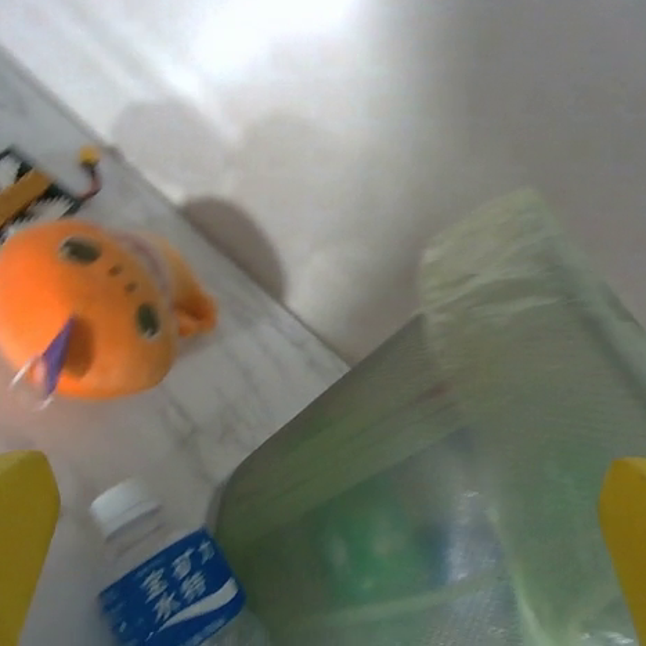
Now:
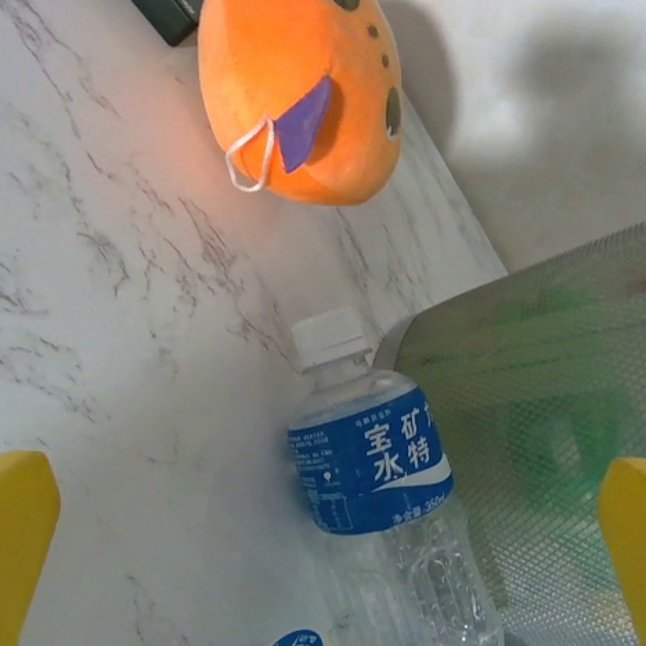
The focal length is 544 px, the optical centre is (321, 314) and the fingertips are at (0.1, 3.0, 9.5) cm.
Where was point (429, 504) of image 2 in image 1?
[209, 629]
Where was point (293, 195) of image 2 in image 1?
[84, 398]
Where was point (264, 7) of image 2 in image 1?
[20, 279]
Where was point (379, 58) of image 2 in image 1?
[124, 287]
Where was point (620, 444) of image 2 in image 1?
[378, 536]
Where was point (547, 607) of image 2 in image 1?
out of view
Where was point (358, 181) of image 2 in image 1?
[131, 376]
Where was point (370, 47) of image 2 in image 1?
[112, 283]
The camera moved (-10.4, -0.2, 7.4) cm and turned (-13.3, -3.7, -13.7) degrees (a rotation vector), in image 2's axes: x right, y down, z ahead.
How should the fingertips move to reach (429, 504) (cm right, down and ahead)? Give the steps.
Same point in image 1: (209, 629)
Lens distortion: small
With the camera's turn undone = (209, 629) rotated by (13.3, 3.7, 13.7) degrees = (204, 449)
Shift in x = 204 - 429 = -225 px
Pixels from centre = 204 - 321 = -117 px
Depth = (focal length * move right - pixels from centre * move ahead) / shift = (544 * (-10.4) - (-117) * 7.4) / (-225) = (-5657.6 - (-865.8)) / (-225) = -4791.8 / (-225) = 21.3 cm
Right of the camera = (x - centre x) * depth / focal length = (429 - 321) * 21.3 / 544 = 4.2 cm
Down from the camera = (y - centre y) * depth / focal length = (504 - 314) * 21.3 / 544 = 7.4 cm
From the fingertips = (right, down, depth) - fingertips = (4.2, 7.4, 21.3) - (0.1, 3.0, 9.5) = (4.1, 4.4, 11.8) cm
Between the fingers? no
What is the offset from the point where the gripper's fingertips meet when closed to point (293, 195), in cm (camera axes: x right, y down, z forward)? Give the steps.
Same point in image 1: (84, 398)
Lens distortion: small
With the camera's turn undone = (84, 398) rotated by (13.3, 3.7, 13.7) degrees = (126, 219)
Shift in x = 126 - 293 = -167 px
Pixels from centre = 126 - 321 = -195 px
Depth = (focal length * move right - pixels from centre * move ahead) / shift = (544 * (-10.4) - (-195) * 7.4) / (-167) = (-5657.6 - (-1443)) / (-167) = -4214.6 / (-167) = 25.2 cm
Right of the camera = (x - centre x) * depth / focal length = (293 - 321) * 25.2 / 544 = -1.3 cm
Down from the camera = (y - centre y) * depth / focal length = (195 - 314) * 25.2 / 544 = -5.5 cm
From the fingertips = (right, down, depth) - fingertips = (-1.3, -5.5, 25.2) - (0.1, 3.0, 9.5) = (-1.4, -8.5, 15.7) cm
Between the fingers? no
